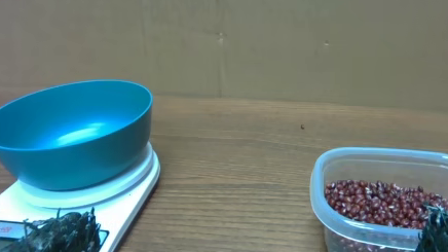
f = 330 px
The axial distance from the jaws to the blue bowl near (50, 135) is 28.3 centimetres.
For alignment with the blue bowl near (50, 135), the direction of travel is left.
